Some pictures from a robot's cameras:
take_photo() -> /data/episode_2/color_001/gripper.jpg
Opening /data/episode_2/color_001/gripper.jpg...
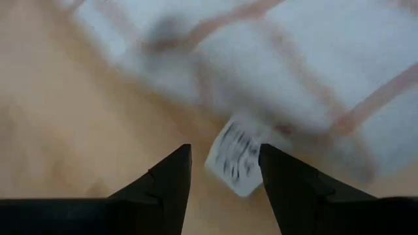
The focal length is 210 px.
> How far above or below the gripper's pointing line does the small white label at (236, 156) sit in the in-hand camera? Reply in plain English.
You need 0.4 in down.
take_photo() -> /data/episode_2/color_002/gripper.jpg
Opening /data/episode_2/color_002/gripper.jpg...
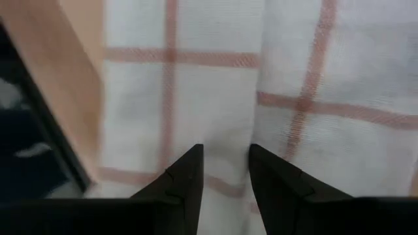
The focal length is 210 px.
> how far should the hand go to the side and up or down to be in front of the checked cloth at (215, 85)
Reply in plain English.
Move 0.3 in to the left and 1.3 in up to align with the checked cloth at (215, 85).
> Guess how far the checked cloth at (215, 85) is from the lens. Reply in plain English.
I'd estimate 4.4 in.
